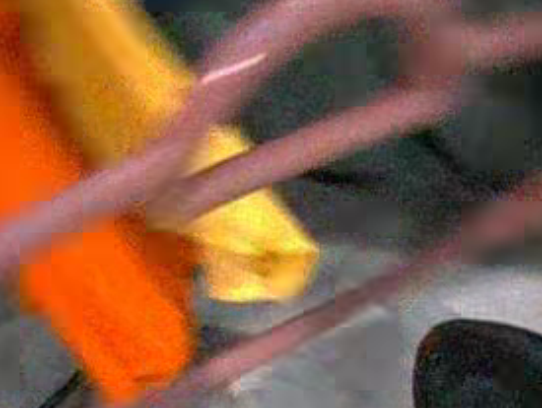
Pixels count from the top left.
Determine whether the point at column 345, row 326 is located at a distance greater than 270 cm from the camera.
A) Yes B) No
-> B) No
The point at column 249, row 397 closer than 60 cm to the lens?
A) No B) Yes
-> A) No
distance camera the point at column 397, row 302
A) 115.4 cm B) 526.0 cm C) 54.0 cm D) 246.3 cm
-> A) 115.4 cm
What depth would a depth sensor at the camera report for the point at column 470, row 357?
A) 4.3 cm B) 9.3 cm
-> B) 9.3 cm
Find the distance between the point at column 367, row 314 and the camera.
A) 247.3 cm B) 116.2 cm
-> B) 116.2 cm
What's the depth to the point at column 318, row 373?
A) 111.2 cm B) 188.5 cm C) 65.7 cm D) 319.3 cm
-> A) 111.2 cm
